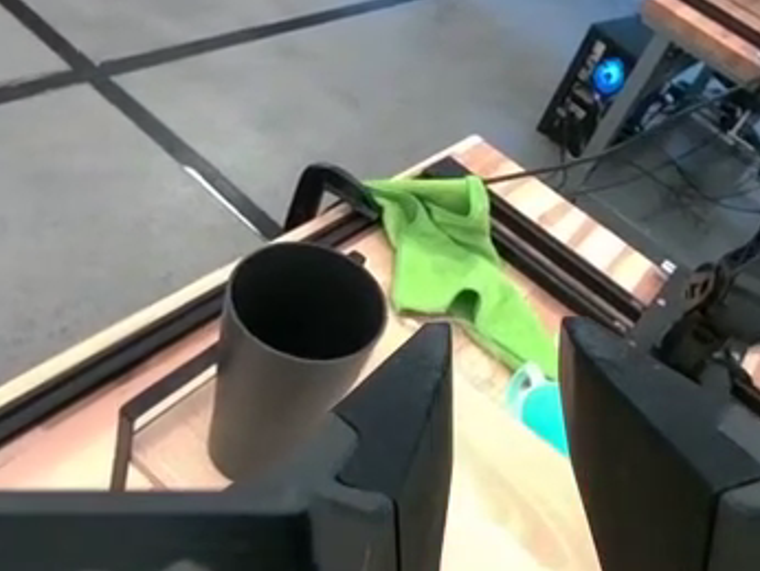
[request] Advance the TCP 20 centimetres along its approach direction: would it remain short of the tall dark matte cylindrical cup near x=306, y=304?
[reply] yes
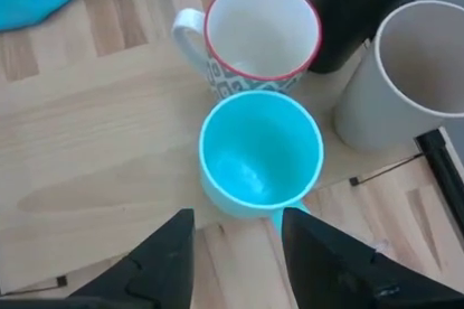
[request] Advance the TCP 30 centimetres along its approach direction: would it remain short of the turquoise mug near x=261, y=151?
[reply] no
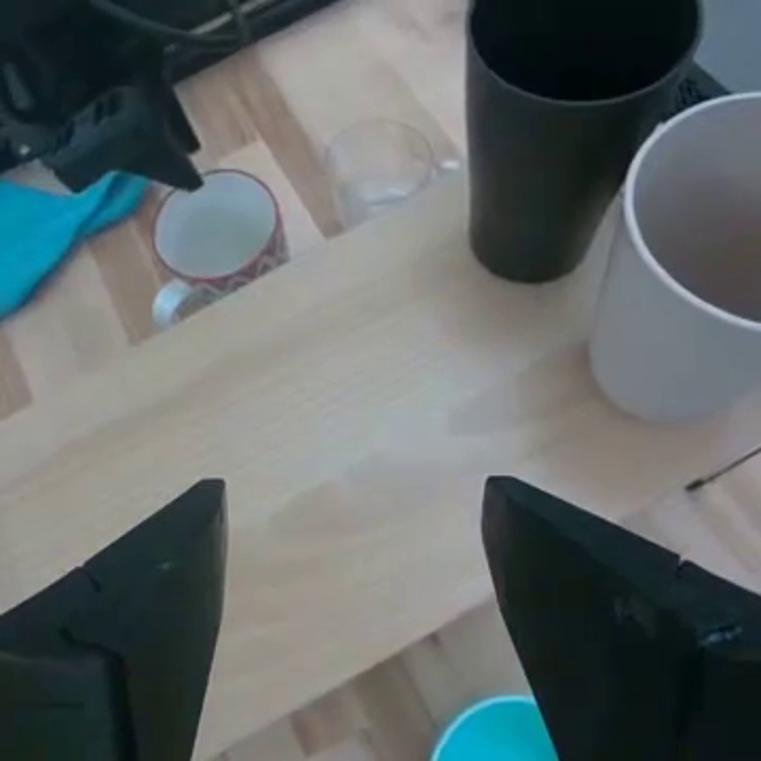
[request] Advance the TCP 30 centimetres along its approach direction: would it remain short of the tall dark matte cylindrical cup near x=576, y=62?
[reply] no
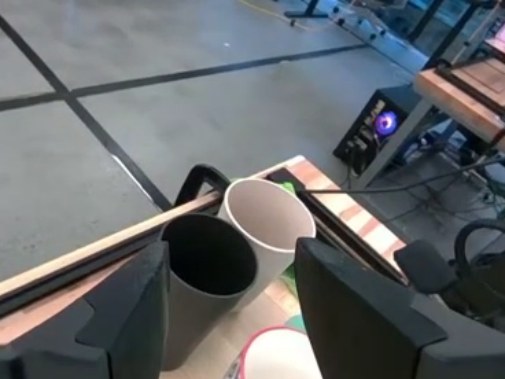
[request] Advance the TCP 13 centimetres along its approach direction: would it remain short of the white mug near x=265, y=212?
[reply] yes
